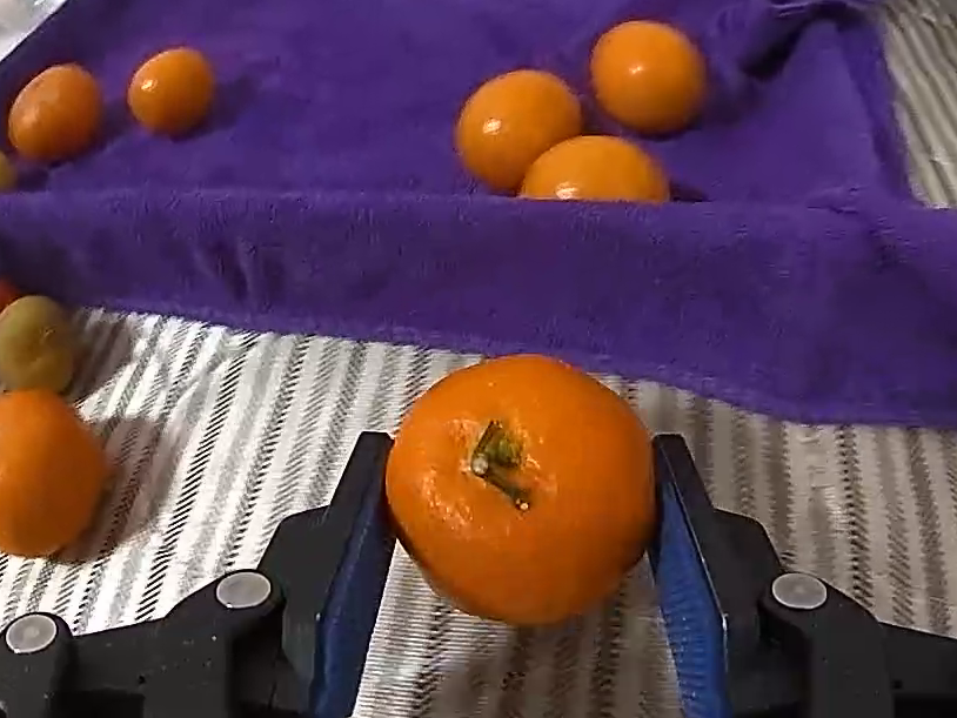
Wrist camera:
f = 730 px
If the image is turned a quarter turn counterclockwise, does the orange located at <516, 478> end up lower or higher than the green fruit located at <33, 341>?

higher

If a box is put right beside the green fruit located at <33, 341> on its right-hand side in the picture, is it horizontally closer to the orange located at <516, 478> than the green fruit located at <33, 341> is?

yes

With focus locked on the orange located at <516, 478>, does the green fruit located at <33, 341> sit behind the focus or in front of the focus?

behind the focus

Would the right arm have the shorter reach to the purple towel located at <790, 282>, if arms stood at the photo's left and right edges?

yes

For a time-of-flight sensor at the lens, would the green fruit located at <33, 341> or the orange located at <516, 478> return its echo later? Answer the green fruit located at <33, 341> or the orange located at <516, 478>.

the green fruit

